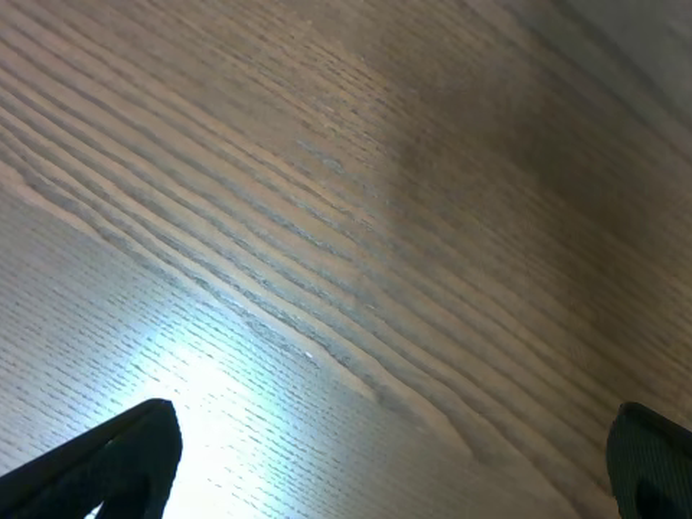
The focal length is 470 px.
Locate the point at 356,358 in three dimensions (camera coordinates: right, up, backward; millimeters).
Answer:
(6, -51, -242)

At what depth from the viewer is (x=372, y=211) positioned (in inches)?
9.29

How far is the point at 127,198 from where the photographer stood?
0.236 metres

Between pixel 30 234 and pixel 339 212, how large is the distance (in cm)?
14.8

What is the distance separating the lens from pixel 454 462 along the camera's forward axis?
0.245m

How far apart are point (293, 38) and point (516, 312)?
0.178 m

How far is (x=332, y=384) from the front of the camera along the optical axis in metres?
0.242

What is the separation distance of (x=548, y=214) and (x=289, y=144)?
5.40 inches

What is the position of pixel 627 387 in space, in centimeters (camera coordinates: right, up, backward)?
(15.4, -7.0, -24.2)

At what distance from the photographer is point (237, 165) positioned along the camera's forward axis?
9.24 inches

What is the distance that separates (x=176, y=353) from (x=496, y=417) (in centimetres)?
16.9

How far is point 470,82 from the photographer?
23.1cm

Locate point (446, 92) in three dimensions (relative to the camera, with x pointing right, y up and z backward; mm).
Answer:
(51, 84, -231)

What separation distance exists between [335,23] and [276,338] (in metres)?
0.158

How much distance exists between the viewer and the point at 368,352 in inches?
9.50

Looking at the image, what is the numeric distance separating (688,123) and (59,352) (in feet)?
1.125

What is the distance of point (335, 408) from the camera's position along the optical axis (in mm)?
244

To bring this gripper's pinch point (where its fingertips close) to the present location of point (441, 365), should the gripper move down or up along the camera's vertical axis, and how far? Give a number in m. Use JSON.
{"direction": "down", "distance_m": 0.022}

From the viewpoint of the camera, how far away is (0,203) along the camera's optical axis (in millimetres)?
236

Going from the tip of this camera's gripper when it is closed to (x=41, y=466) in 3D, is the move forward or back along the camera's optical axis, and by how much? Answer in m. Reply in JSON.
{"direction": "back", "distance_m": 0.026}

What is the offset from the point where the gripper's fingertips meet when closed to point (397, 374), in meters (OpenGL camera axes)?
(0.019, -0.026, -0.147)

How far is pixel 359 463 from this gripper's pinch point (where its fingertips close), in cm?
16.8
